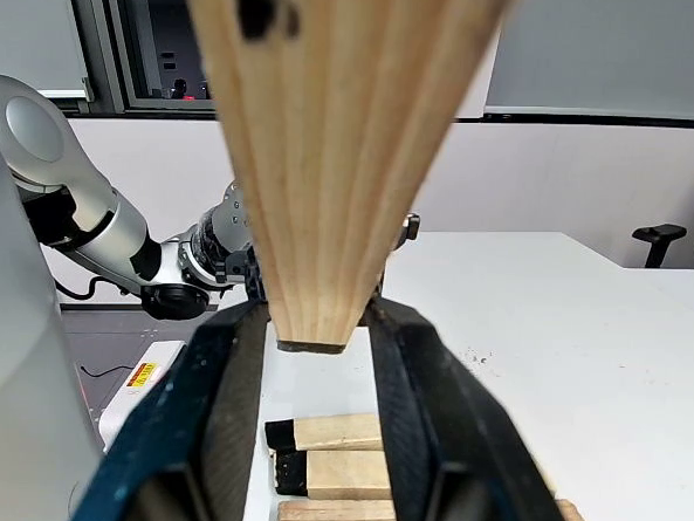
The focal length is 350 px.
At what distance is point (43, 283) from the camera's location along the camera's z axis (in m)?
0.204

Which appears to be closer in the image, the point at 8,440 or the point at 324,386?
the point at 8,440

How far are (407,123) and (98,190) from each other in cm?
33.0

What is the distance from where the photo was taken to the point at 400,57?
0.039 m

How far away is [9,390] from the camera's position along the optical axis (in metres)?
0.166

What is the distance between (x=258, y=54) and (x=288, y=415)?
0.379 meters

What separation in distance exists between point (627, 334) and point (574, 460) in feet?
0.897

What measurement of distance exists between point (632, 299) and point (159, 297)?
2.331 ft

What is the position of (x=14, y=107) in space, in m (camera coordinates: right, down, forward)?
(-0.210, -0.097, 0.220)

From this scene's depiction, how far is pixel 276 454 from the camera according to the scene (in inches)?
12.18

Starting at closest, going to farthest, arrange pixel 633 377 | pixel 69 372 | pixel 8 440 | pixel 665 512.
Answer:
pixel 8 440 → pixel 69 372 → pixel 665 512 → pixel 633 377

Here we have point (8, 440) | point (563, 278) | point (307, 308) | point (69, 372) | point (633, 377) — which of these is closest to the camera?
point (307, 308)

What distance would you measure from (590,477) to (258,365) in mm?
374

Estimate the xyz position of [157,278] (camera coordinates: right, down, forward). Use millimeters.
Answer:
(-195, 18, 357)

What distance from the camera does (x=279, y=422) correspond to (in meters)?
0.335

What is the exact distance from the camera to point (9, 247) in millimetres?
182

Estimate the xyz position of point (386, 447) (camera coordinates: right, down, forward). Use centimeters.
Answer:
(0.9, 4.5, 8.3)

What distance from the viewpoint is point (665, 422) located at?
37.4 cm

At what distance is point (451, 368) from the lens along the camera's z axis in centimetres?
6.8

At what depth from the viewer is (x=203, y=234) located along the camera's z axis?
351mm

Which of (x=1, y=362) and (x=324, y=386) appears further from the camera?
(x=324, y=386)

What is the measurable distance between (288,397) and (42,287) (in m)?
0.256

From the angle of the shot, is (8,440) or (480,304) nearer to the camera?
(8,440)
